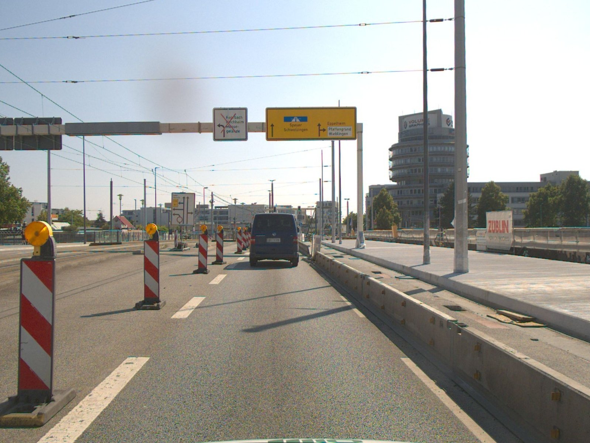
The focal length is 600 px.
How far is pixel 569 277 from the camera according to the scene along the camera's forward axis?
47.8ft

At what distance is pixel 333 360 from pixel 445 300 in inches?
238

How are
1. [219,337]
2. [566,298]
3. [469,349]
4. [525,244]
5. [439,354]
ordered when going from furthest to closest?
1. [525,244]
2. [566,298]
3. [219,337]
4. [439,354]
5. [469,349]

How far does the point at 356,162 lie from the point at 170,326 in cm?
3038

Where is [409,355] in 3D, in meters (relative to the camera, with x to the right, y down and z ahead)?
(1.38, 1.53, 7.18)

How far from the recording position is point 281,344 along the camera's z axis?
25.2 feet

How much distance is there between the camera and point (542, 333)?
9009mm

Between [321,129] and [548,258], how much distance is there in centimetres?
1944

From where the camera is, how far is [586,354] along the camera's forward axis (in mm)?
7523

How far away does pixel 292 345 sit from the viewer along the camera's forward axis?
7536 millimetres

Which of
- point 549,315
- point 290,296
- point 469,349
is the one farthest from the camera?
point 290,296

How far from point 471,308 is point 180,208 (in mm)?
28057

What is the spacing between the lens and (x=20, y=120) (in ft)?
127

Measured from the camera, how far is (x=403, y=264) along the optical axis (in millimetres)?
21213

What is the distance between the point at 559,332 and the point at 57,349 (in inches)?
294

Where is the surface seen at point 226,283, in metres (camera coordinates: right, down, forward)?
(-1.81, 1.57, 15.80)

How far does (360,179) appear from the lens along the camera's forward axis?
126 ft

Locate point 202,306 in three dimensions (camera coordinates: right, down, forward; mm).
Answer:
(-1727, 1508, 11088)

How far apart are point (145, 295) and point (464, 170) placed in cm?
964

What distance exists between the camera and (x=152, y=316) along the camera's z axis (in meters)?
9.90

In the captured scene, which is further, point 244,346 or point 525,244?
point 525,244

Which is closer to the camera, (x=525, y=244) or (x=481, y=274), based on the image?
(x=481, y=274)

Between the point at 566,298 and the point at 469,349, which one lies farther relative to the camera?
the point at 566,298
